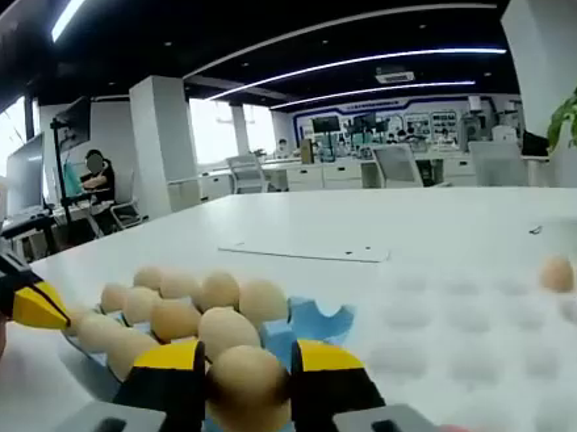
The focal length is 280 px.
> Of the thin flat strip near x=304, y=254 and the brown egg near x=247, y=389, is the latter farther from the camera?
no
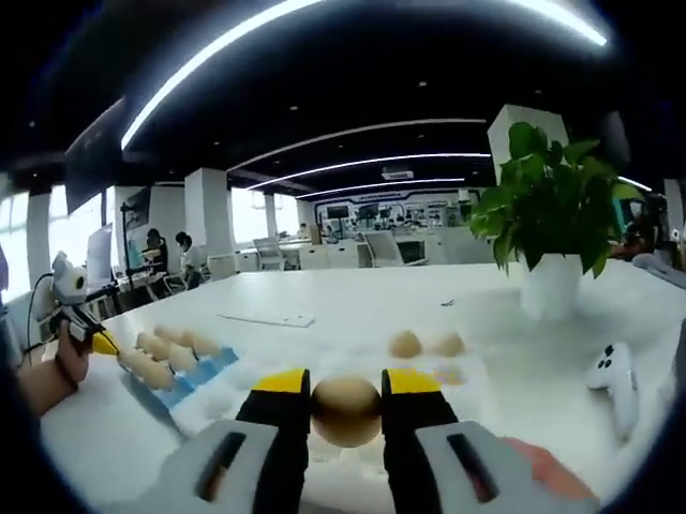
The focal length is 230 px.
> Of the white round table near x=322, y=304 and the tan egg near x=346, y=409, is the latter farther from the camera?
no
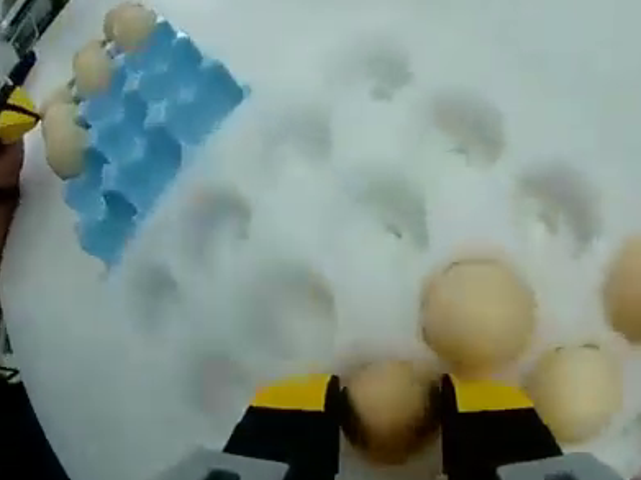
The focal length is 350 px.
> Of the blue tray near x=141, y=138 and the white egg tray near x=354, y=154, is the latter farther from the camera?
no
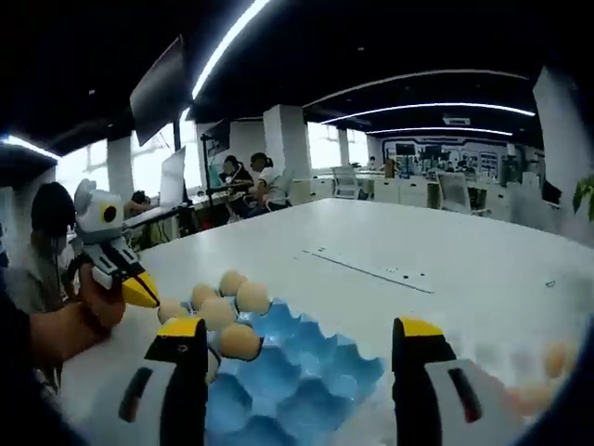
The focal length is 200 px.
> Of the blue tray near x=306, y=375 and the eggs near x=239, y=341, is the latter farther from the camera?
yes
